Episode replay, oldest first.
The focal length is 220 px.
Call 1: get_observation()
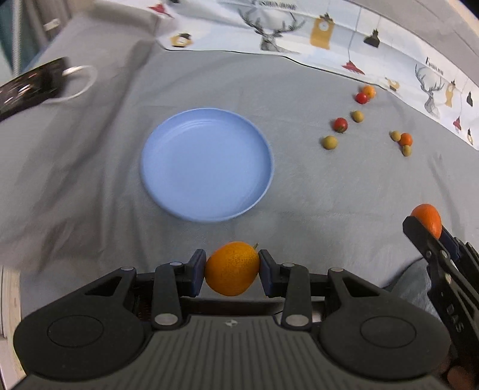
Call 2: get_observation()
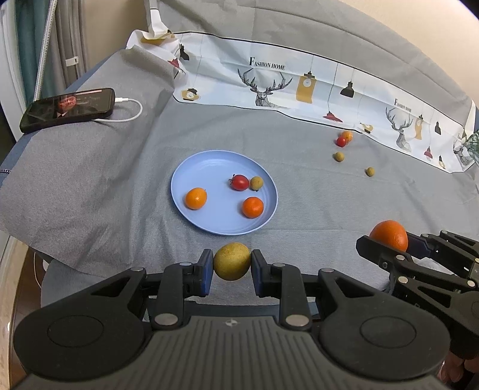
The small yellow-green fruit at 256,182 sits 0.416 m from the camera.
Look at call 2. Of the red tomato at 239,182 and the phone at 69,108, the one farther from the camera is the red tomato.
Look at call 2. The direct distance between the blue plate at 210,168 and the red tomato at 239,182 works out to 0.071 m.
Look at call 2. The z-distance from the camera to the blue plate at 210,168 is 0.433 m.
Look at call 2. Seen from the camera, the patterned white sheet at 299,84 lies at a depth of 0.657 m.
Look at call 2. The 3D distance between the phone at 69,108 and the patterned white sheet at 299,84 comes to 0.675 m.
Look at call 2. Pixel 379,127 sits 0.681 m from the camera.
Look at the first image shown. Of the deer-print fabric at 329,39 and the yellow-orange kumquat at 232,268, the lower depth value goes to the yellow-orange kumquat.
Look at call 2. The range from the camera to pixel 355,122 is 0.660 m.
